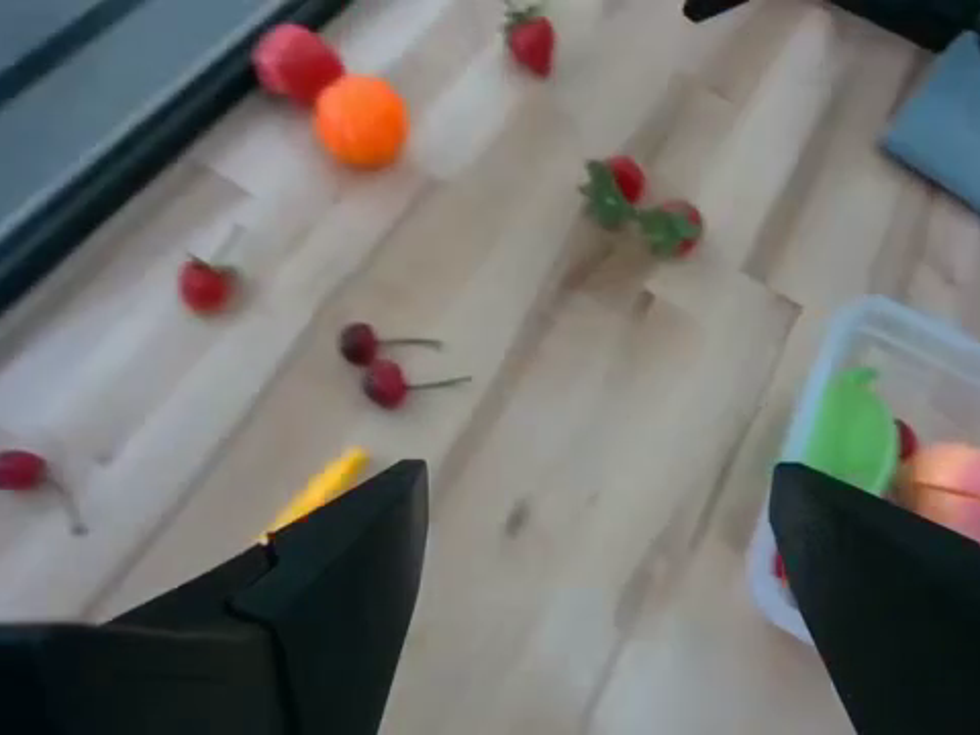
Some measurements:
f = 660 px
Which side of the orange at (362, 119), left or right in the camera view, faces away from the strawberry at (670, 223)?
Left.
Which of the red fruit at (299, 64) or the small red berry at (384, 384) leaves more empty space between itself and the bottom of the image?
The red fruit.
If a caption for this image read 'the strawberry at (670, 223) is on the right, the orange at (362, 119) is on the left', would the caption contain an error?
No.
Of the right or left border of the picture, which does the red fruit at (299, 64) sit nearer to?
Left.
